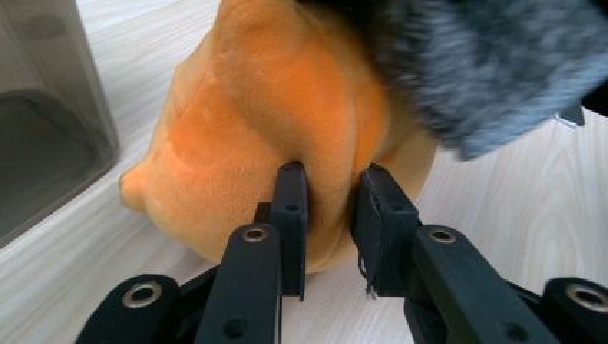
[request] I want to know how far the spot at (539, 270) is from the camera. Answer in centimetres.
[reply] 19 cm.
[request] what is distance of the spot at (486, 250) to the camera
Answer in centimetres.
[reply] 19 cm.
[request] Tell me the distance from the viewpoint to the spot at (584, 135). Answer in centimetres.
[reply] 28 cm.
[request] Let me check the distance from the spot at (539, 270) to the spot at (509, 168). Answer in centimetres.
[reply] 8 cm.
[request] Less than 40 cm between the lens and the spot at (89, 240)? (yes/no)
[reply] Yes.
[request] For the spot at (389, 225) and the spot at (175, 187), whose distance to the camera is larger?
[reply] The spot at (175, 187).
